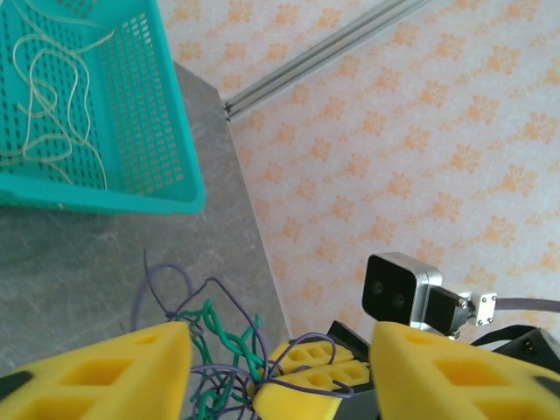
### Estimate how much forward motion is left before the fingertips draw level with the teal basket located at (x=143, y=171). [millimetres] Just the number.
325

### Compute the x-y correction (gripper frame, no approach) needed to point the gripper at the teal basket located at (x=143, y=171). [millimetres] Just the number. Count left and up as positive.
[+167, -66]

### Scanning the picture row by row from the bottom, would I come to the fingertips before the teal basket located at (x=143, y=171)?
yes

